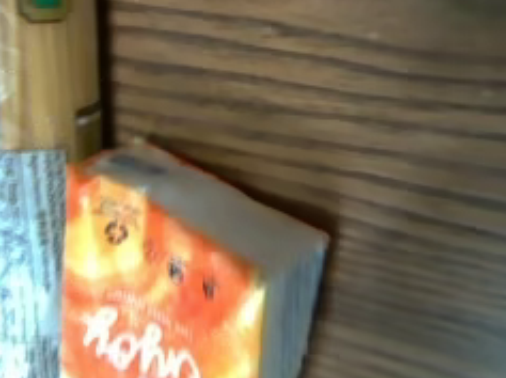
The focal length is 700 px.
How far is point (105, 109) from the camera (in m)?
0.166
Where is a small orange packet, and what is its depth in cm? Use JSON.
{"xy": [191, 261], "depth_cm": 13.1}
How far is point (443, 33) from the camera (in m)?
0.120
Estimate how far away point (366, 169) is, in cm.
13.6
